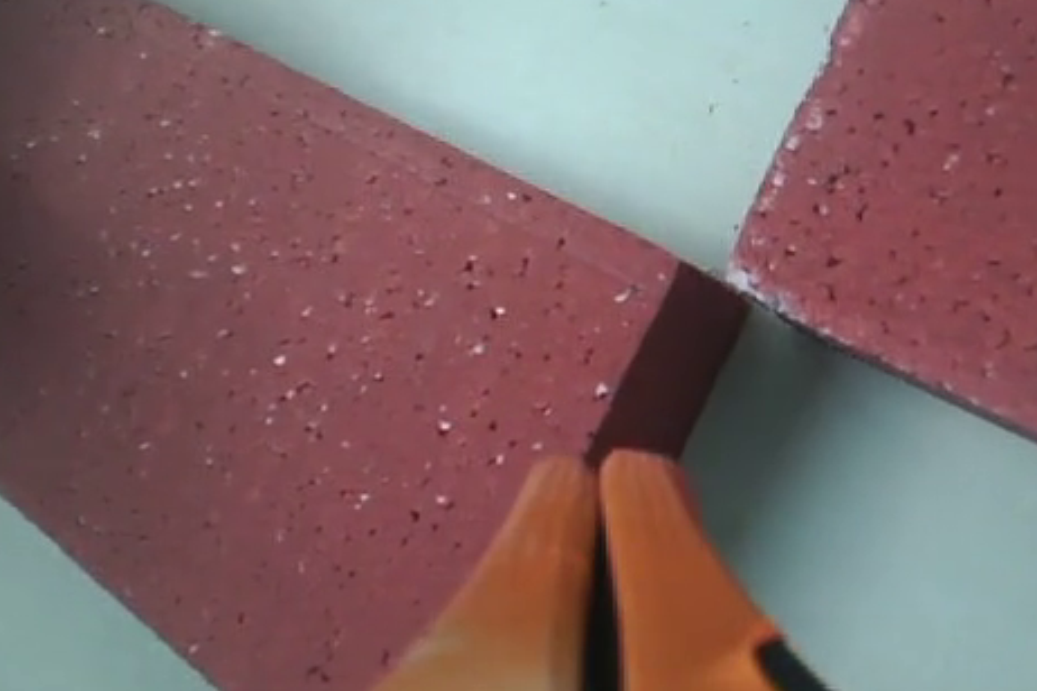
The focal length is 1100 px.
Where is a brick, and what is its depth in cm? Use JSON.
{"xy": [261, 342], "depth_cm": 23.5}
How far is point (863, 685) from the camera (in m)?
0.22
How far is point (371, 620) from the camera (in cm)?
21.1
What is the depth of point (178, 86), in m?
0.26
